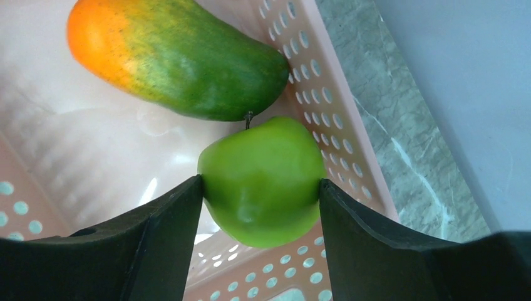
To be level with the mango seen at (181,59), the gripper must still advance 1.7 in.
The lateral move that lines the hand up with the green apple seen at (263,163) is 0.1 in right.
The side of the gripper that the mango seen at (181,59) is on is the left.
